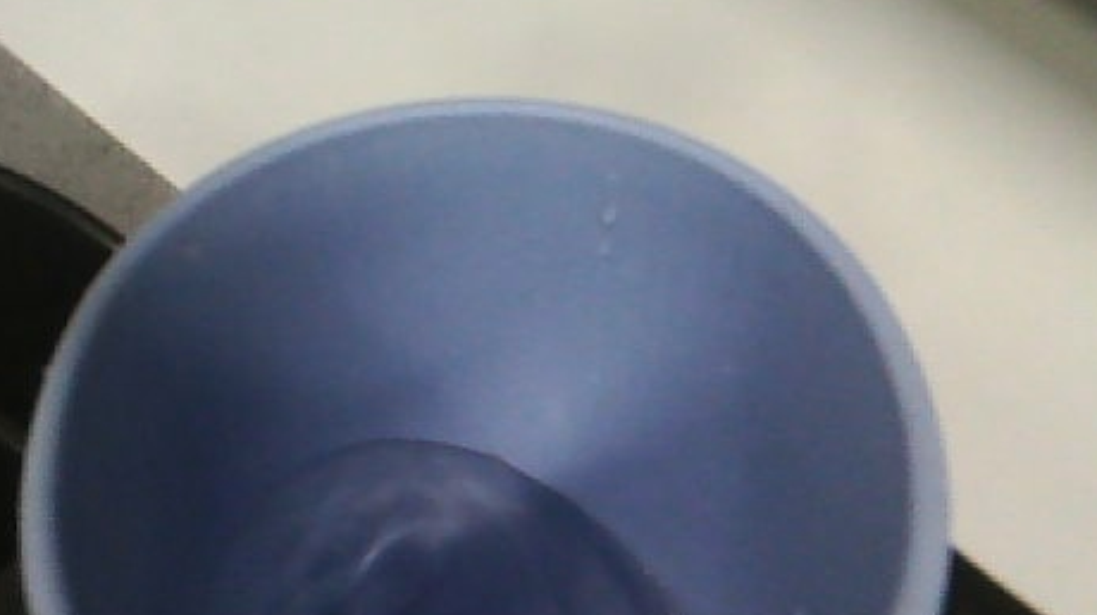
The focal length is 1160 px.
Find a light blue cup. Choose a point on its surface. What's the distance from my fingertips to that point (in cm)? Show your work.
Where the fingertips would meet: pixel (498, 580), depth ~ 11.7 cm
Light blue cup: pixel (506, 289), depth ~ 13.4 cm
Forward = object depth - fingertip depth = 13.4 - 11.7 = 1.7 cm
Right of the fingertips ~ 0.1 cm
Down from the fingertips ~ -2.9 cm
Straight-line distance = sqrt(forward**2 + right**2 + down**2) = sqrt(1.7**2 + 0.1**2 + (-2.9)**2) = 3.4 cm
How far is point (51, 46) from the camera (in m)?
0.482
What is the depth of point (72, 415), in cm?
9.6
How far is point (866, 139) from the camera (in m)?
0.378
